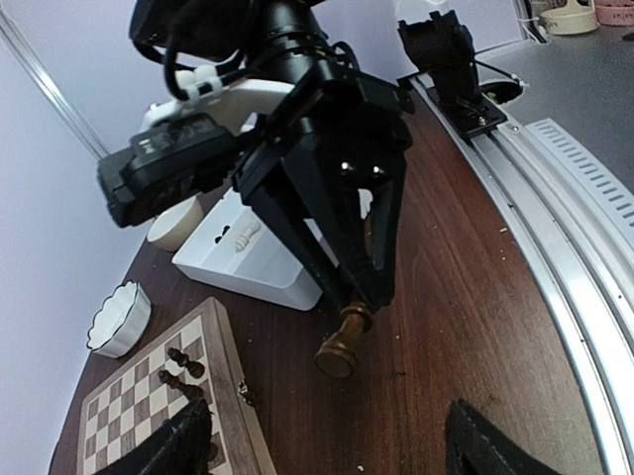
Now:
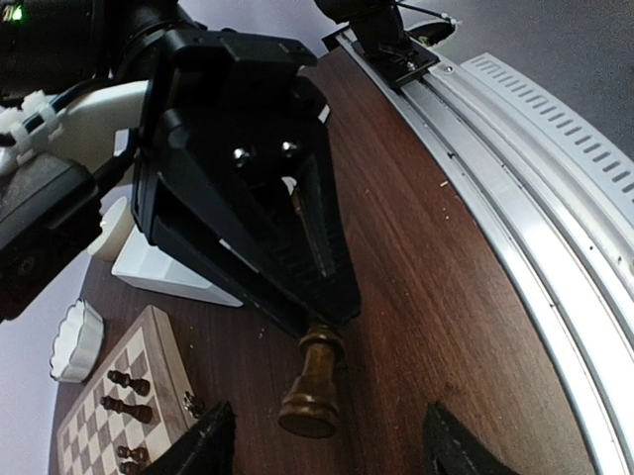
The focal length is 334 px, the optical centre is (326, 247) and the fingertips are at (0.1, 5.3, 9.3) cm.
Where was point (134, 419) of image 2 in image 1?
[183, 396]
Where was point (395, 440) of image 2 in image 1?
[440, 438]
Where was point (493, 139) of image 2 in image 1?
[548, 196]
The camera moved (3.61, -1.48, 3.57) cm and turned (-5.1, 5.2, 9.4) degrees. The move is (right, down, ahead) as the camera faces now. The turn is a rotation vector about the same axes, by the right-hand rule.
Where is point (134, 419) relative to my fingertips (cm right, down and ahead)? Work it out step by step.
In image 1: (183, 396)
Lens distortion: too large to triangulate
Depth ≈ 25.1 cm
Right of the camera ≈ -18.2 cm
Down from the camera ≈ 16.3 cm
Offset = (right, down, depth) - fingertips = (-18.2, 16.3, 25.1) - (0.1, 5.3, 9.3) = (-18.3, 11.0, 15.8) cm
Is that point where the fingertips would close? no
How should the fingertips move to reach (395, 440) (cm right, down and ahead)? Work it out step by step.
In image 1: (440, 438)
Lens distortion: large, but it mostly cancels out here
Corrected for the turn = (440, 438) rotated by (5.1, -5.2, -9.4) degrees = (428, 379)
Parallax in y = 379 - 440 = -61 px
Pixels from centre = 379 - 247 = 132 px
Depth = (focal length * move down - pixels from centre * move ahead) / parallax = (334 * (-1.48) - 132 * 3.57) / (-61) = (-494.32 - 471.24) / (-61) = -965.56 / (-61) = 15.8 cm
Right of the camera ≈ 3.8 cm
Down from the camera ≈ 10.5 cm
Offset = (right, down, depth) - fingertips = (3.8, 10.5, 15.8) - (0.1, 5.3, 9.3) = (3.7, 5.2, 6.5) cm
Is that point where the fingertips would close? no
